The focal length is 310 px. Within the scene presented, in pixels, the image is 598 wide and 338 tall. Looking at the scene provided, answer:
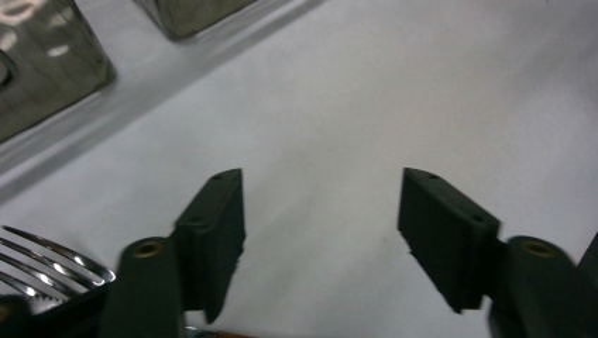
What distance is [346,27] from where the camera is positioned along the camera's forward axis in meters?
0.202

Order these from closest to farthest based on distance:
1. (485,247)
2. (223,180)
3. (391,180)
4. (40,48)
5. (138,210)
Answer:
(485,247) < (223,180) < (40,48) < (138,210) < (391,180)

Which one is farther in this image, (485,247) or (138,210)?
(138,210)

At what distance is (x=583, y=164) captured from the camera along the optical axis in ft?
0.654

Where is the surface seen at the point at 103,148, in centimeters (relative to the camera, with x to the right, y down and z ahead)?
(-9.8, -1.0, 15.2)

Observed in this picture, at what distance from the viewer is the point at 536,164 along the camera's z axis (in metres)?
0.193

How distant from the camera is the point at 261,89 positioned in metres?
0.177

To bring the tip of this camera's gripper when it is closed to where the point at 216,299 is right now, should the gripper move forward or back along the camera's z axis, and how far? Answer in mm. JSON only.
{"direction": "back", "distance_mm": 42}

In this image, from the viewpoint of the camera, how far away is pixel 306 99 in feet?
0.591

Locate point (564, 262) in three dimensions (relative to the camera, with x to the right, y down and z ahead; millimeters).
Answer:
(53, 19, 61)

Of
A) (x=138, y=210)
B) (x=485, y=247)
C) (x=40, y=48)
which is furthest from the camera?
(x=138, y=210)

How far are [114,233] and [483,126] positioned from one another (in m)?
0.218

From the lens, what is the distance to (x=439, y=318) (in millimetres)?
153

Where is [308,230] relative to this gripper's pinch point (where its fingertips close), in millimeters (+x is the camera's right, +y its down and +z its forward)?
(-5, 24, 43)

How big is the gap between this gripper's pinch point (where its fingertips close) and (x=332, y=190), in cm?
5.3

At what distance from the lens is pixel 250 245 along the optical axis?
0.150 meters

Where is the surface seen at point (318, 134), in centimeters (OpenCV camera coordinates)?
(1.1, -2.0, 17.4)

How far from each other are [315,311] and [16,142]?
164 millimetres

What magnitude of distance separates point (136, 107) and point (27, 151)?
5.3 cm

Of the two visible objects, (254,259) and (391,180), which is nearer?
(254,259)

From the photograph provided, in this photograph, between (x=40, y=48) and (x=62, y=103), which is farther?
(x=62, y=103)

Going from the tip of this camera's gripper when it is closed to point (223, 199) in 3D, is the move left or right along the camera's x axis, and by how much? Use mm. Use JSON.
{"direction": "left", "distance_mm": 29}

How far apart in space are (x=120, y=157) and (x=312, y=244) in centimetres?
10.6

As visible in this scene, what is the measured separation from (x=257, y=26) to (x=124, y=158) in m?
0.111

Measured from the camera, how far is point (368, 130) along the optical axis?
18.1cm

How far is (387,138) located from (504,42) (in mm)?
130

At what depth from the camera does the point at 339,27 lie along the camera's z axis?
20.1 cm
